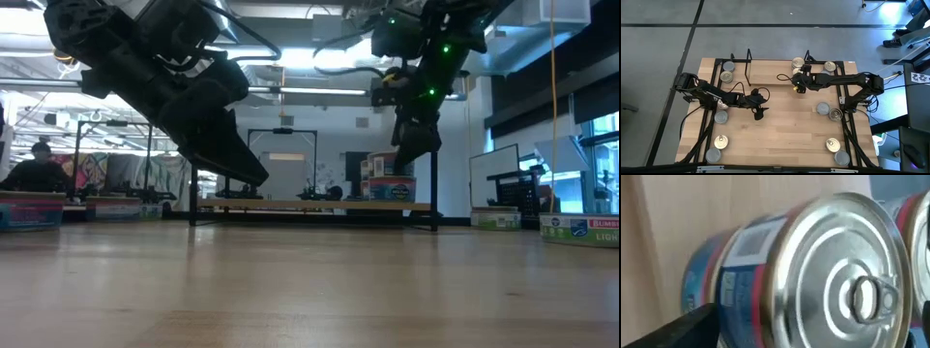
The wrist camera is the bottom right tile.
### What would it take, sideways and vertically, for the arm to point at the top tin located at column 811, row 292 (centimeters)? A rough figure will do.
Left: 0 centimetres, up: 1 centimetre

